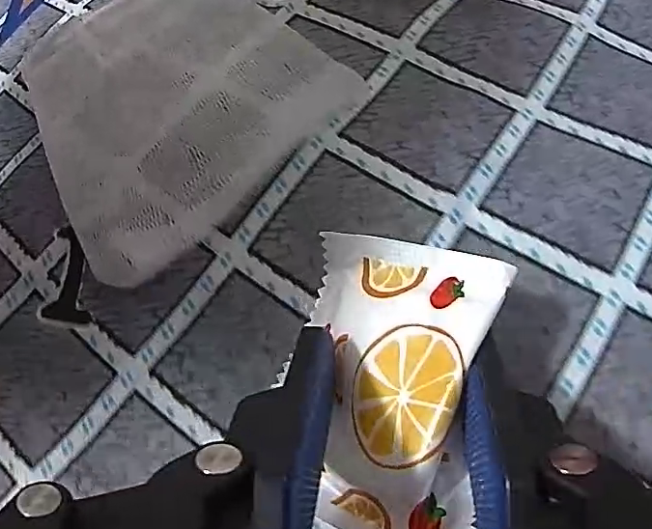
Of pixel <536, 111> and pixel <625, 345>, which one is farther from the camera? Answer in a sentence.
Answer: Comparing pixel <536, 111> and pixel <625, 345>, the more distant object is pixel <536, 111>.
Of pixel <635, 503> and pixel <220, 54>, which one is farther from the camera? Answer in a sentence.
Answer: Comparing pixel <635, 503> and pixel <220, 54>, the more distant object is pixel <220, 54>.
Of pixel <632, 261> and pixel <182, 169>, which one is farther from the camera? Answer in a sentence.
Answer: Comparing pixel <632, 261> and pixel <182, 169>, the more distant object is pixel <182, 169>.
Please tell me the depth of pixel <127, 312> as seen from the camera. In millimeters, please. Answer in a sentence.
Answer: In this image, the depth of pixel <127, 312> is roughly 145 mm.
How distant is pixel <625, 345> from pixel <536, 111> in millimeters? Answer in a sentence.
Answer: As the crow flies, pixel <536, 111> to pixel <625, 345> is 70 mm.
